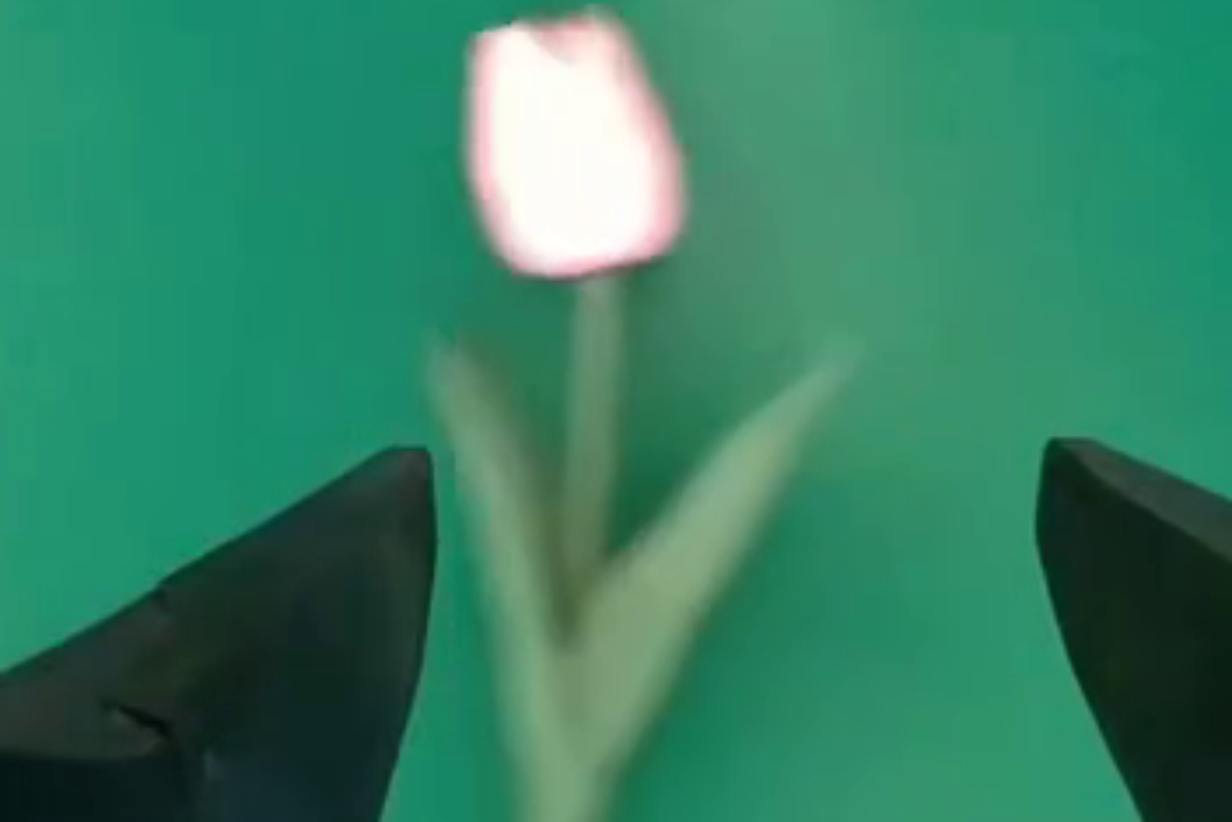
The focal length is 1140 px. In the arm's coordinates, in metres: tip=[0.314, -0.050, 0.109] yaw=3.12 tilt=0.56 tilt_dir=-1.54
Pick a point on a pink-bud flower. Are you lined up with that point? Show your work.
Pink-bud flower: pixel (568, 141)
Going straight down, the gripper lands at: (690, 532)
Error right in the image ≈ -0.021 m
Error up in the image ≈ 0.067 m
Image right, in the arm's axes = (cos(yaw), sin(yaw)) = (cos(3.12), sin(3.12)) = (-1.000, 0.022)
Image up, in the arm's axes = (-sin(yaw), cos(yaw)) = (-0.022, -1.000)
Move = error right × image right + error up × image up = -0.021 × (-1.000, 0.022) + 0.067 × (-0.022, -1.000) = (0.020, -0.067) m
Target = tip + move = (0.314, -0.050) + (0.020, -0.067) = (0.334, -0.117) m
Length of the move = √(0.020² + (-0.067)²) = 0.070 m
Lined up (within 0.02 m)? 0.070 ≥ 0.02, so no
